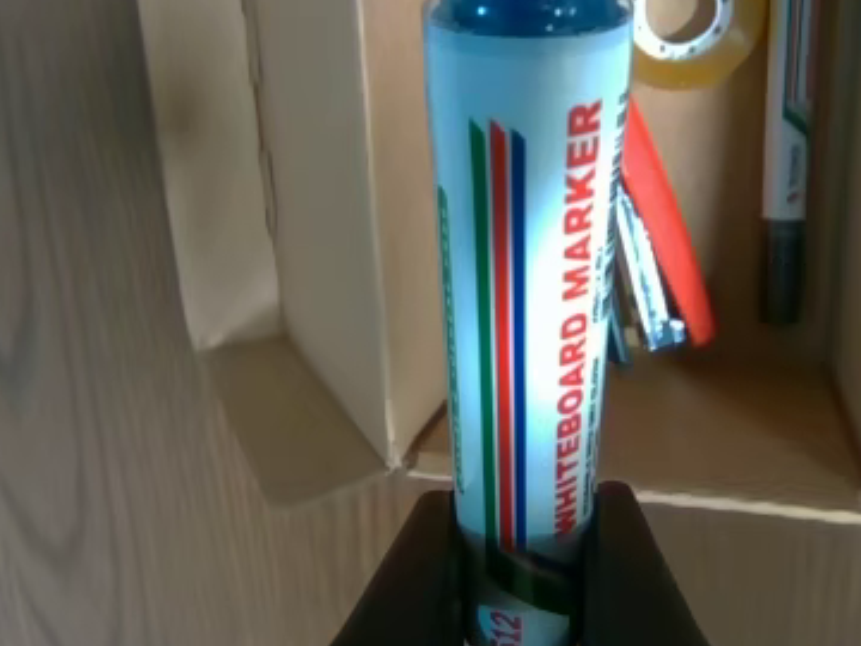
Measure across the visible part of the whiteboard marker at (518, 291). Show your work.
True span ≈ 1.5 cm
Opposite edges: (441, 291), (611, 291)
Span in the image = 611 − 441 = 170 px
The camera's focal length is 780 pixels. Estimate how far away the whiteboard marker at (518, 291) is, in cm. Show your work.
Distance from the camera = focal length × true span / span in the image = 780 × 1.5 / 170 = 6.9 cm
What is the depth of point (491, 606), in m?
0.08
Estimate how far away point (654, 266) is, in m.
0.28
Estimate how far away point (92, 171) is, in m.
0.35
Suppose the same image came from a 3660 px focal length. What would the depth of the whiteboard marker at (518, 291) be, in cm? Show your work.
Distance from the camera = focal length × true span / span in the image = 3660 × 1.5 / 170 = 32.3 cm
